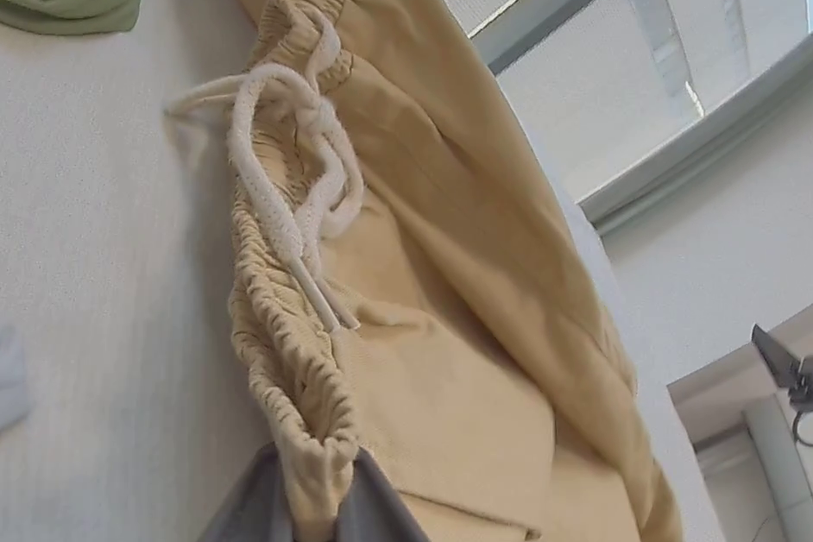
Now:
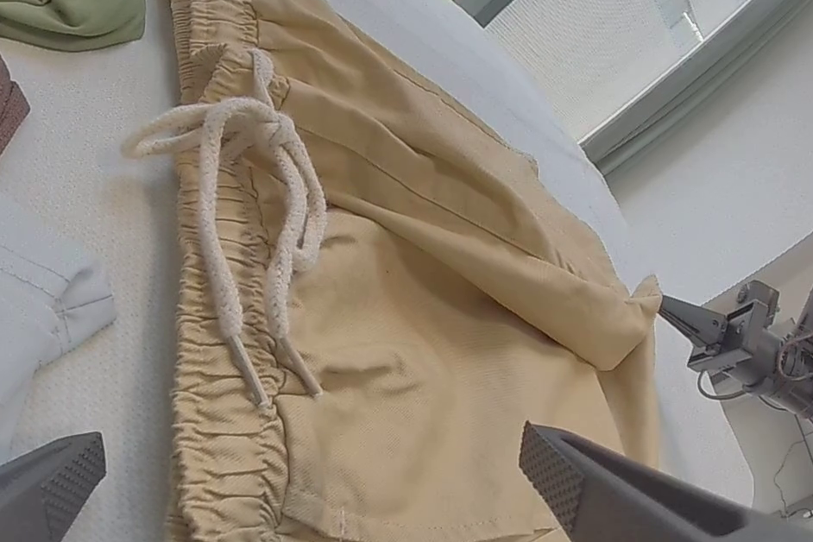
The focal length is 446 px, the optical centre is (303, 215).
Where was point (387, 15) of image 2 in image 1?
hidden
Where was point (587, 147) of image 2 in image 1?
[583, 207]
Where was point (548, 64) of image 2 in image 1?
[548, 125]
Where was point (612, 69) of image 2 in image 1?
[611, 135]
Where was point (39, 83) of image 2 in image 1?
out of view
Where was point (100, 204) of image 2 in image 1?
[32, 240]
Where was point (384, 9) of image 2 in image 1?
hidden
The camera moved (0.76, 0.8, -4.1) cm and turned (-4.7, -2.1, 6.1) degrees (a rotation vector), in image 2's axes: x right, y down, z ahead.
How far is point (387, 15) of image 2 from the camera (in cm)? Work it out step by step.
Match in image 1: hidden, so can't triangulate
Depth by eye ≈ 49.2 cm
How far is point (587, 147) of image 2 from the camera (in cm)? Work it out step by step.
Match in image 1: (583, 207)
Lens distortion: too large to triangulate
Depth by eye ≈ 176.8 cm
